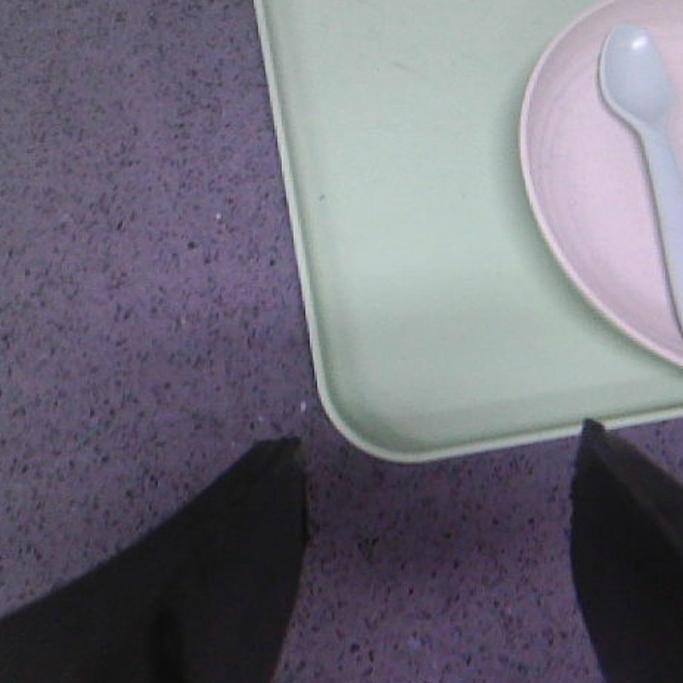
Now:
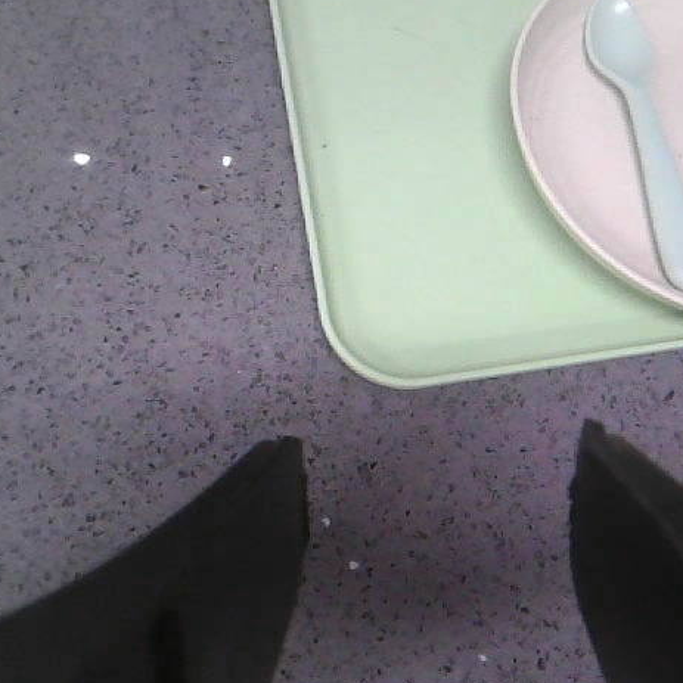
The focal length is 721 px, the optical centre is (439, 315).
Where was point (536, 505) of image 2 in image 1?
[545, 584]
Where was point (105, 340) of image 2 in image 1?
[95, 417]
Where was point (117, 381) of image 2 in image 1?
[108, 462]
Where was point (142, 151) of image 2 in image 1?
[132, 208]
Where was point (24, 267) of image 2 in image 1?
[10, 340]
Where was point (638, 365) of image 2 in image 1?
[652, 427]
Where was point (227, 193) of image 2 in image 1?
[222, 252]
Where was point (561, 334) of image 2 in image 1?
[571, 397]
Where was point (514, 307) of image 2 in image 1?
[522, 369]
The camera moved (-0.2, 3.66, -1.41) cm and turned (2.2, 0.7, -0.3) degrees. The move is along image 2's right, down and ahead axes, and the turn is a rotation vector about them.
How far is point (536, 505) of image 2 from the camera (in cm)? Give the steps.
Same point in image 1: (545, 584)
Lens distortion: small
With the camera's turn undone = (545, 584) rotated by (-2.2, -0.7, 0.3) degrees = (536, 616)
Shift in y = 616 - 505 = 111 px
Pixels from centre = 616 - 315 = 301 px
Depth = (focal length × move down - pixels from centre × move ahead) / shift = (721 × 3.66 - 301 × (-1.41)) / 111 = (2638.86 - (-424.41)) / 111 = 3063.27 / 111 = 27.6 cm
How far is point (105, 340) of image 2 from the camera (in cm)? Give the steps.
Same point in image 1: (95, 417)
Lens distortion: small
With the camera's turn undone = (95, 417) rotated by (-2.2, -0.7, 0.3) degrees = (81, 444)
Shift in y = 444 - 340 = 104 px
Pixels from centre = 444 - 315 = 129 px
Depth = (focal length × move down - pixels from centre × move ahead) / shift = (721 × 3.66 - 129 × (-1.41)) / 104 = (2638.86 - (-181.89)) / 104 = 2820.75 / 104 = 27.1 cm
